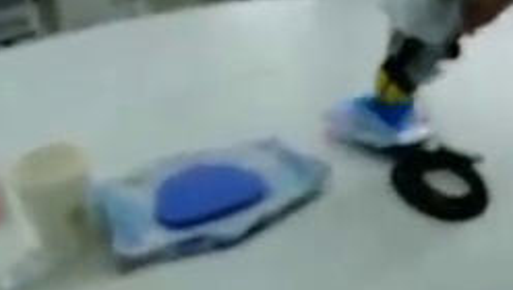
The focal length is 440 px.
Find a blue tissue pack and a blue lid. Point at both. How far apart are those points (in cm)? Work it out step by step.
Blue tissue pack: at (294, 177), depth: about 43.3 cm
Blue lid: at (207, 191), depth: about 41.3 cm
Offset across the image: about 8.6 cm
Depth offset = 43.3 - 41.3 = 2.0 cm
Total distance = sqrt(offset across the image^2 + depth offset^2) = sqrt(8.6^2 + 2.0^2) = 8.8 cm
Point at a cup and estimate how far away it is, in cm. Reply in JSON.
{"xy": [52, 177], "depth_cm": 31.8}
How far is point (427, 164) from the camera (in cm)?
45.0
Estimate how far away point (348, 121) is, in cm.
51.4
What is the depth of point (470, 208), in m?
0.385
